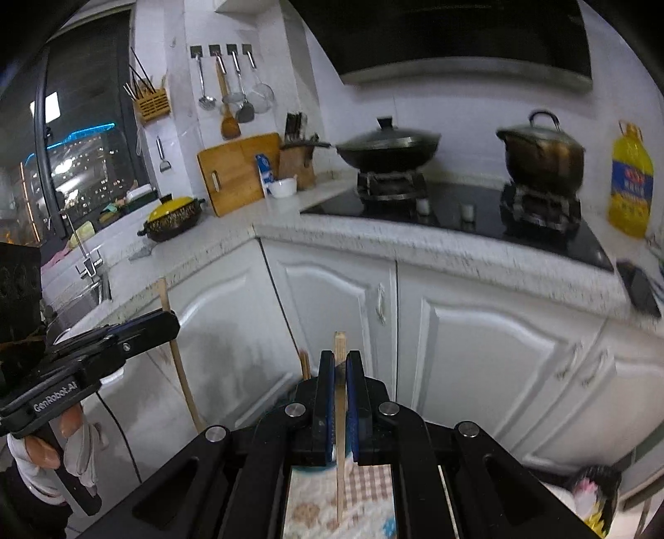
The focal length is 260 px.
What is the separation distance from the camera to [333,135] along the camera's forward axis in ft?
3.309

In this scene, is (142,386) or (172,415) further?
(172,415)

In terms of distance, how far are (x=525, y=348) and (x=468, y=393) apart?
22.5 cm

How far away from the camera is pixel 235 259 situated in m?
0.711

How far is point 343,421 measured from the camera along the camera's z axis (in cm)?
11.6

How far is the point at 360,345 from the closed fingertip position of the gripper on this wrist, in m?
0.627

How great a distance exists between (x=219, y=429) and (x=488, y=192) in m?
0.862

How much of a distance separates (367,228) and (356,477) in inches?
18.69

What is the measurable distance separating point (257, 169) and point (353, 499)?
1119 millimetres

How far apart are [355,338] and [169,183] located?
3.423ft

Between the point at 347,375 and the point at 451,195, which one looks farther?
the point at 451,195

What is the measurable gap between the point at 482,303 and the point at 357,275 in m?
0.288

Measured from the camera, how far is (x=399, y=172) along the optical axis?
0.645 meters

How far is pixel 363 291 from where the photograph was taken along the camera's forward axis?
60.7 cm

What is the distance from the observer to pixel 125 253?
0.813 m

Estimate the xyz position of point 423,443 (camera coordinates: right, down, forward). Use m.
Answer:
(0.026, 0.044, 0.062)

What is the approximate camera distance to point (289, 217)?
0.677 metres

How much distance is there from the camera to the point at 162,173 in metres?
0.855

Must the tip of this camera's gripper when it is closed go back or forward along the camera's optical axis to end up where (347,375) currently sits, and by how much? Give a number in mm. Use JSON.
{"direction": "back", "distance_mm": 24}

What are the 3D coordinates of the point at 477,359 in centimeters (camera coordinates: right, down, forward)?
(32.0, 14.6, 49.5)

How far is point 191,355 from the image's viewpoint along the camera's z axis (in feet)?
2.181

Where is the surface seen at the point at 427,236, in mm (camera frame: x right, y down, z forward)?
(171, -106, 442)

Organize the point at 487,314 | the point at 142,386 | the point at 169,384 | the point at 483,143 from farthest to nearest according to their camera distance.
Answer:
the point at 483,143
the point at 169,384
the point at 142,386
the point at 487,314

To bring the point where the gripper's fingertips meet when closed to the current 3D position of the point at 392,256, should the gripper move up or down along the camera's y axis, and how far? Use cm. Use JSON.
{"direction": "up", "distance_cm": 10.9}

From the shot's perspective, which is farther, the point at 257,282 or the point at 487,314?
the point at 257,282

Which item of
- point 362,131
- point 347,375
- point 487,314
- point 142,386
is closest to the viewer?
point 347,375

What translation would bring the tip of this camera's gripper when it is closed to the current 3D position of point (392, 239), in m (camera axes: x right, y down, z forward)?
(0.105, -0.136, 0.322)
